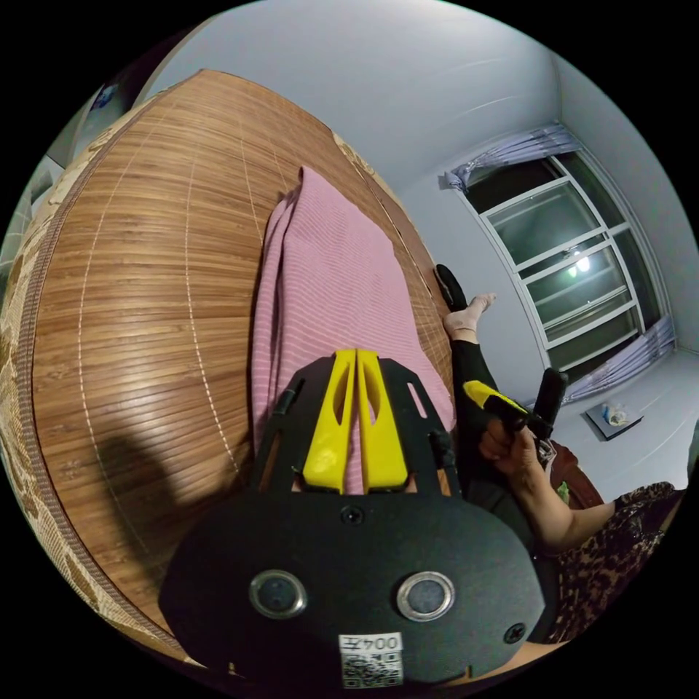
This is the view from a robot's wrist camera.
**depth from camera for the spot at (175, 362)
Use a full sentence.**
Relative to the camera, the spot at (175, 362) sits at a depth of 8.8cm.

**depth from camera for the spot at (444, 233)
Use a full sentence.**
Relative to the camera, the spot at (444, 233) sits at a depth of 190.7cm.

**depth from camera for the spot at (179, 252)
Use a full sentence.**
Relative to the camera, the spot at (179, 252) sits at a depth of 10.2cm.

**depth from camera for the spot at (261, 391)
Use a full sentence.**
Relative to the camera, the spot at (261, 391) sits at a depth of 11.8cm.

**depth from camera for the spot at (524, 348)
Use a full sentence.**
Relative to the camera, the spot at (524, 348) sits at a depth of 160.1cm.

